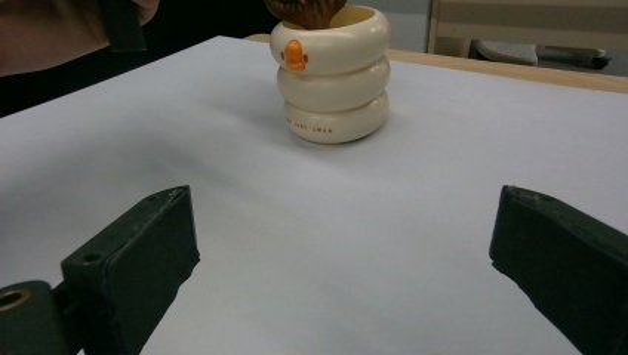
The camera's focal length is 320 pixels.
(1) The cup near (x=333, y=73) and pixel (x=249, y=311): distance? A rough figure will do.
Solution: 7 inches
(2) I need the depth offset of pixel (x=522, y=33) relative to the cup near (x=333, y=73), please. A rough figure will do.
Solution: 37 inches
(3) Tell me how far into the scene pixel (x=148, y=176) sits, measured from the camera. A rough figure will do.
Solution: 11 inches
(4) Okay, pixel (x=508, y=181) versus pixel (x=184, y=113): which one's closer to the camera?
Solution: Pixel (x=508, y=181)
